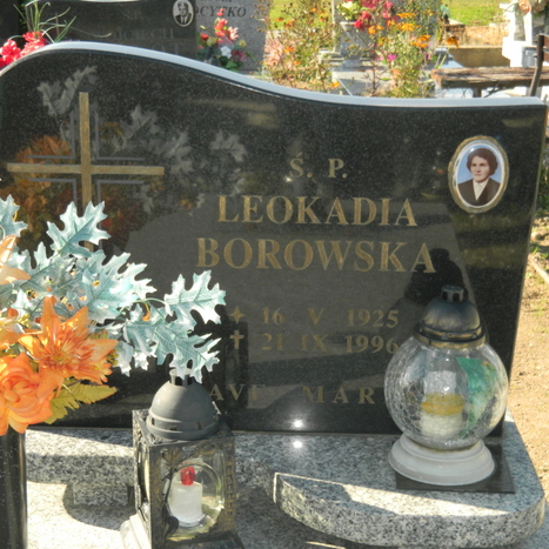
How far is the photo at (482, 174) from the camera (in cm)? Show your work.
Opposite edges: (478, 136), (478, 213)
Physical size ≈ 12.5 cm
Size in pixels = 213 - 136 = 77 px
Focal length ≈ 1190 px
Depth = focal length · physical size / size in pixels = 1190 · 12.5 / 77 = 193.2 cm
